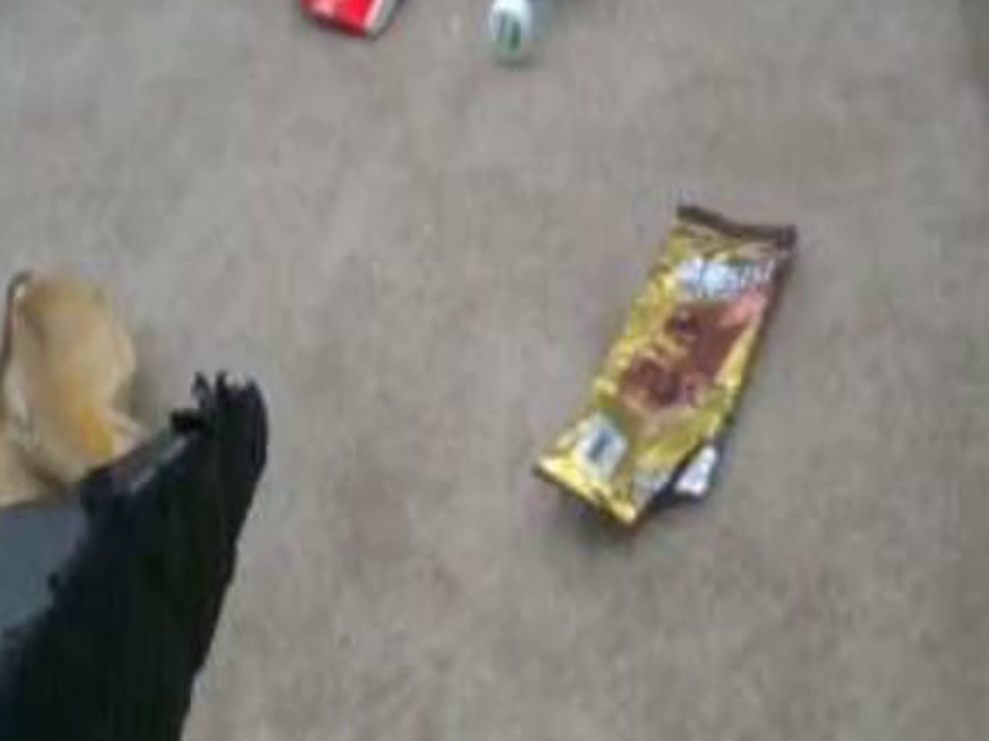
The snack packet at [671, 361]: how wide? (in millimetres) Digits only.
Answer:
74
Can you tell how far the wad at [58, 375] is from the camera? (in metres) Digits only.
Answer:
0.574
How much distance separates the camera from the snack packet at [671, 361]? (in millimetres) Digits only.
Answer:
604
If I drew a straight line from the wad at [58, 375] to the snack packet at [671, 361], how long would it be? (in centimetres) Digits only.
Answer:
31.8
